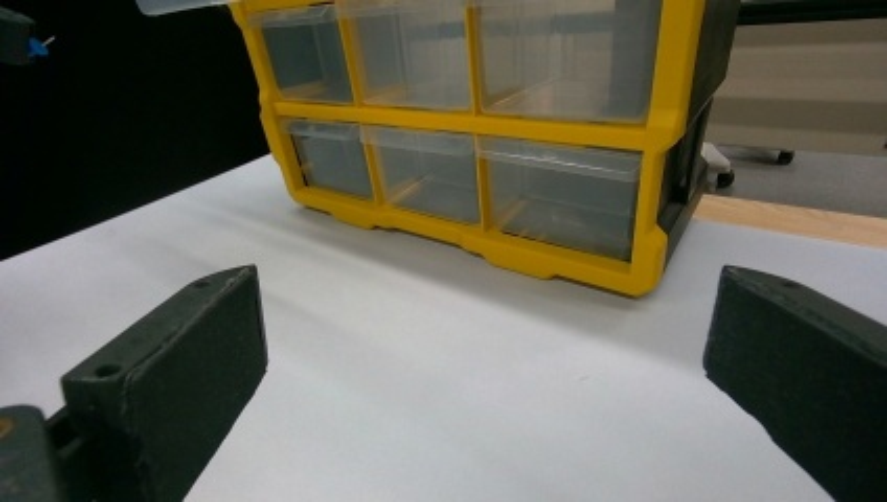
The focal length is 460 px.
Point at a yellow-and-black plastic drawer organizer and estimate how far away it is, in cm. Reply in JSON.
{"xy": [484, 124], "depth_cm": 31.7}
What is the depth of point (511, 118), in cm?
30.6
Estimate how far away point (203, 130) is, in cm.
113.8
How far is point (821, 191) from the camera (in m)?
1.596
